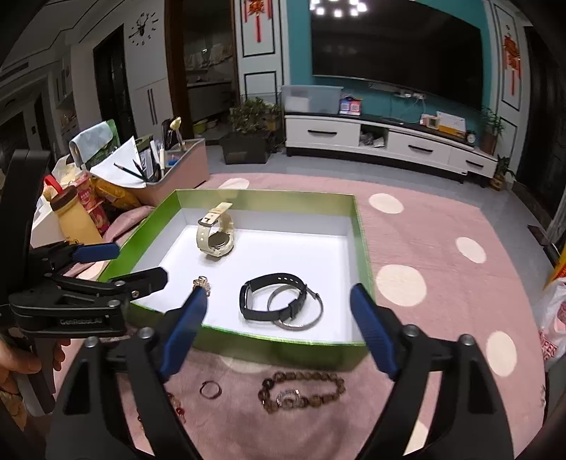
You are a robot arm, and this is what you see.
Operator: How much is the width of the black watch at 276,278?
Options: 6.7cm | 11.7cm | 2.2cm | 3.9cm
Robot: 6.7cm
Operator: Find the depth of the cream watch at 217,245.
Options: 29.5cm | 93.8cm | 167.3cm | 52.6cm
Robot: 29.5cm
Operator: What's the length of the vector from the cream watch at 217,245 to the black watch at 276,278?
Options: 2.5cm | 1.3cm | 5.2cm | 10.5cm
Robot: 10.5cm
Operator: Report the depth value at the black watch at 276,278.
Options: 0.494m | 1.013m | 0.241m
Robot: 0.241m
